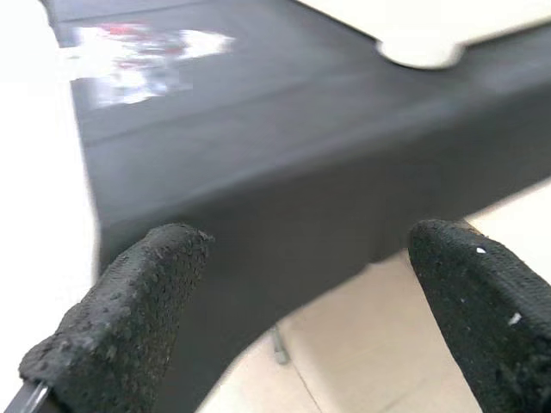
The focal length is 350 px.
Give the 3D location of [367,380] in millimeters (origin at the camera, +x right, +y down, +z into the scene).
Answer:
(207, 404, 824)

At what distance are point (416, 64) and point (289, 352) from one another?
0.775 meters

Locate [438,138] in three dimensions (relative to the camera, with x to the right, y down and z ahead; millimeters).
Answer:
(104, -46, 227)

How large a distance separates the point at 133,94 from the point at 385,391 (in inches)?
32.66

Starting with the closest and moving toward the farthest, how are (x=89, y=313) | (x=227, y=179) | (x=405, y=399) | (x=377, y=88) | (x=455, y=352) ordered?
(x=89, y=313) < (x=455, y=352) < (x=227, y=179) < (x=377, y=88) < (x=405, y=399)

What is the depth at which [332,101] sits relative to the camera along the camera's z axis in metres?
0.235

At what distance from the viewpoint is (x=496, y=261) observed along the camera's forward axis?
70 millimetres

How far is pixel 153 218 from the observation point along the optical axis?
0.166m

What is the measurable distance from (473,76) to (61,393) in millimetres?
297

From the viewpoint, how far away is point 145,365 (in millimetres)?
65

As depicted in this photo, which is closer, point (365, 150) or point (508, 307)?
point (508, 307)

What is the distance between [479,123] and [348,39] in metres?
0.137

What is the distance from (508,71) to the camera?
0.260 m

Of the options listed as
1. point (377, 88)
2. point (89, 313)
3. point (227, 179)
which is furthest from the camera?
point (377, 88)

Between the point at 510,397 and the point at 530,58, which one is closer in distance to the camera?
the point at 510,397

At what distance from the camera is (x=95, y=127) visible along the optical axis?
218 millimetres

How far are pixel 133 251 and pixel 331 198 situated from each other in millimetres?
150

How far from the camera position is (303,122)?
8.61 inches

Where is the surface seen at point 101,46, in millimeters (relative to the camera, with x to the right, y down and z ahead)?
(-156, -143, 305)

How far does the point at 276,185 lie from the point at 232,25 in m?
0.227

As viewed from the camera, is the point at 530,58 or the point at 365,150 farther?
the point at 530,58

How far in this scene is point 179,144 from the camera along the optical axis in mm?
204

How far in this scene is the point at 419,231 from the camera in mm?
97
